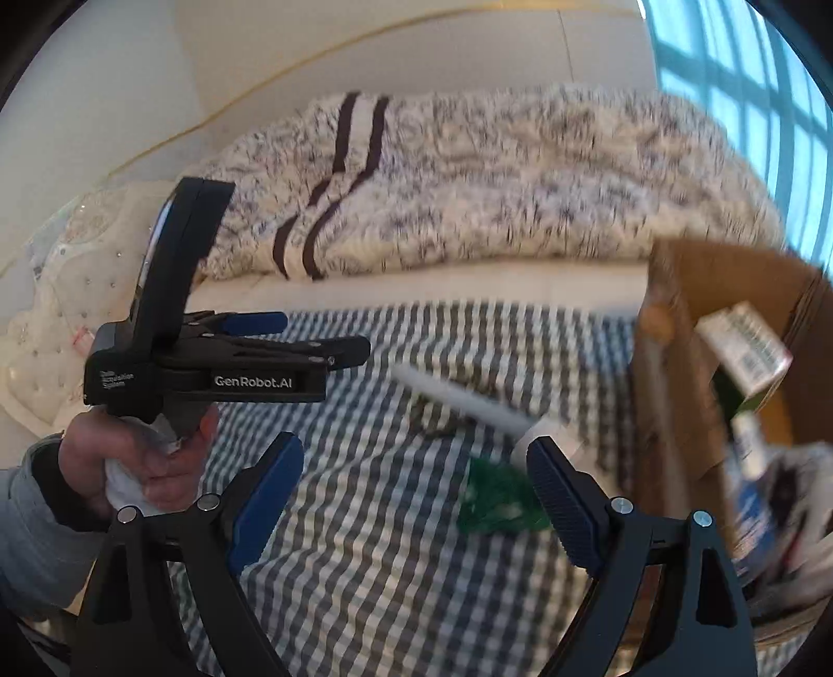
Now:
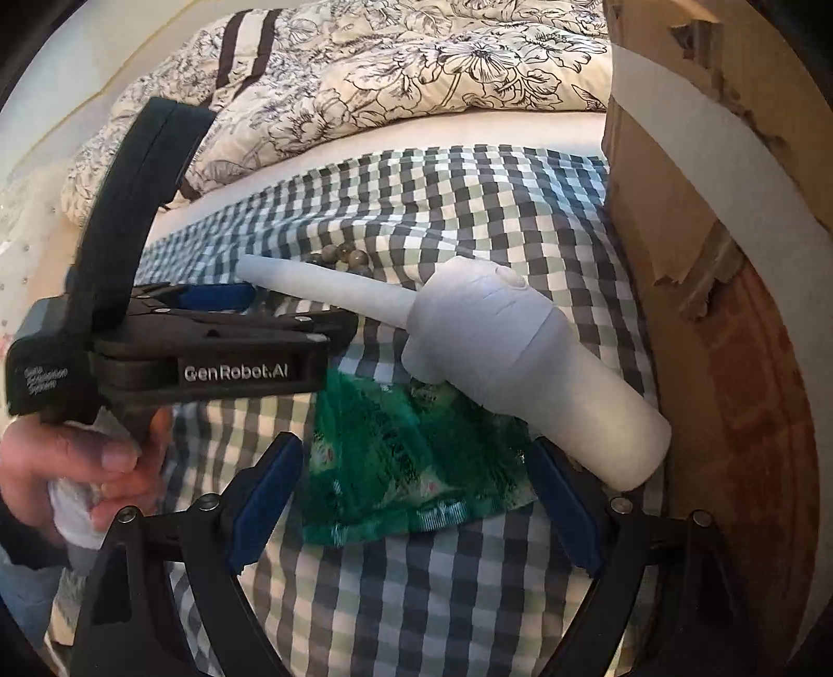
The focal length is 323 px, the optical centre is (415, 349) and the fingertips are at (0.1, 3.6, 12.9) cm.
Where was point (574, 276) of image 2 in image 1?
[602, 416]
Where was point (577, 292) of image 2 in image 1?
[602, 425]
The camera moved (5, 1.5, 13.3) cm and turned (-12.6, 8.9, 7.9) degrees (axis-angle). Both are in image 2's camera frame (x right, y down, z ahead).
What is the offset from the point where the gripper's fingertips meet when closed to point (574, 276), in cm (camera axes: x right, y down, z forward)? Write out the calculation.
Same point in image 1: (602, 416)
Lens distortion: too large to triangulate
Depth ≈ 13.5 cm
Right of the camera ≈ 7.4 cm
Down from the camera ≈ -3.4 cm
Offset = (right, down, depth) - fingertips = (7.4, -3.4, 13.5) - (0.1, 3.6, 12.9) = (7.3, -7.0, 0.6) cm
Between the fingers? no
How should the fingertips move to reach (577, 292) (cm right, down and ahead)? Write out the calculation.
Same point in image 1: (602, 425)
Lens distortion: too large to triangulate
Depth ≈ 13.1 cm
Right of the camera ≈ 7.3 cm
Down from the camera ≈ -2.6 cm
Offset = (right, down, depth) - fingertips = (7.3, -2.6, 13.1) - (0.1, 3.6, 12.9) = (7.2, -6.2, 0.2) cm
Between the fingers? no
